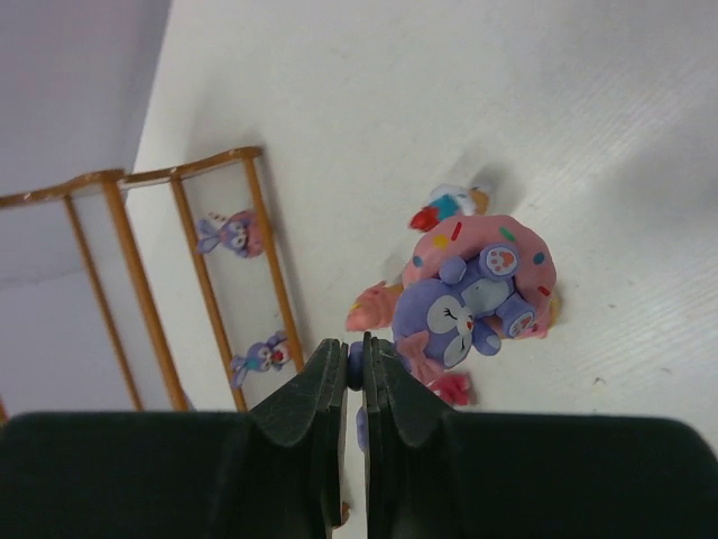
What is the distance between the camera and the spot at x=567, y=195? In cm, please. 30.5 cm.
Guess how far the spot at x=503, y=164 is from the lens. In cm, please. 32.8 cm.
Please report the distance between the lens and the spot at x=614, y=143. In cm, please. 27.8 cm.
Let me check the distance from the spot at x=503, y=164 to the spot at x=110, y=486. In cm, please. 33.6 cm.
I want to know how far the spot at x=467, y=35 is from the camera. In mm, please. 317 mm.
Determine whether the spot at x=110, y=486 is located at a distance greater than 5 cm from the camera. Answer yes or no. No.
